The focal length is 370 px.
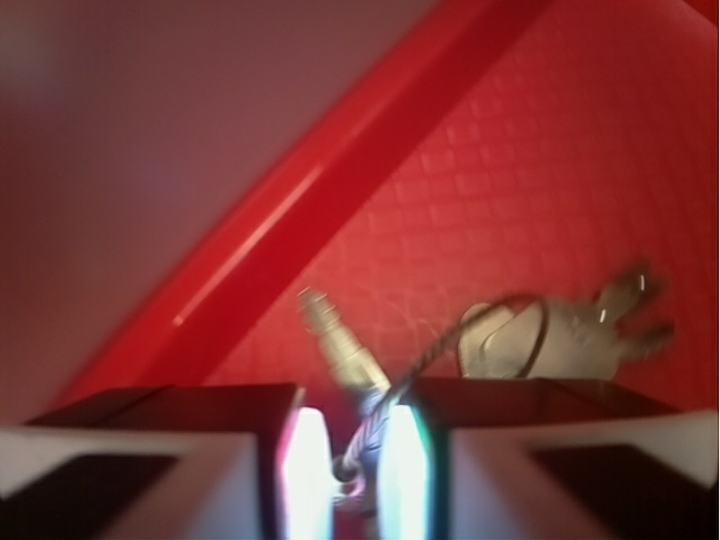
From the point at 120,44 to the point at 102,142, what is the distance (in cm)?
4.9

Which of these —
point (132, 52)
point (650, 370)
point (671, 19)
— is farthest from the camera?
point (132, 52)

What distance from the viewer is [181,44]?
0.445ft

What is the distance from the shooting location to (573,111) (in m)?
0.11

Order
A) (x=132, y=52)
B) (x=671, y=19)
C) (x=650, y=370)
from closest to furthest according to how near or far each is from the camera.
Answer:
(x=650, y=370), (x=671, y=19), (x=132, y=52)

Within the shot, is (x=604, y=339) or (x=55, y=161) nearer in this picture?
(x=604, y=339)

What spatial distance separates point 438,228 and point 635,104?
0.07 meters

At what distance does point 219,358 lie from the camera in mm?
99

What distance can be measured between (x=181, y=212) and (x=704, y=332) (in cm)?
14.8

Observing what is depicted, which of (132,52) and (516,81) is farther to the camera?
(132,52)

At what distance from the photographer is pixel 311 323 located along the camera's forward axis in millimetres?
100

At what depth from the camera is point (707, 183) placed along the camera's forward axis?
94 millimetres

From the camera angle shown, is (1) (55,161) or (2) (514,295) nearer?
(2) (514,295)

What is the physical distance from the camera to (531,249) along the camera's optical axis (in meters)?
0.10

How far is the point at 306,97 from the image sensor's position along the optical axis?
0.12 meters

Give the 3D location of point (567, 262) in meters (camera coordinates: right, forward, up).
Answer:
(0.059, 0.094, 0.003)

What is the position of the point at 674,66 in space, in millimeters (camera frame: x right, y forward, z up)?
(108, 105, 68)

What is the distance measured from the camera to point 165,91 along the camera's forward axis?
0.13 meters

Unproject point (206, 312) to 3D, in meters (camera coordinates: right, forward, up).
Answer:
(-0.034, 0.093, -0.009)

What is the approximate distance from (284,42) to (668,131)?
0.13m

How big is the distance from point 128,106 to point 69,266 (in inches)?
2.44

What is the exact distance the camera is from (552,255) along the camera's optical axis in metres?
0.10
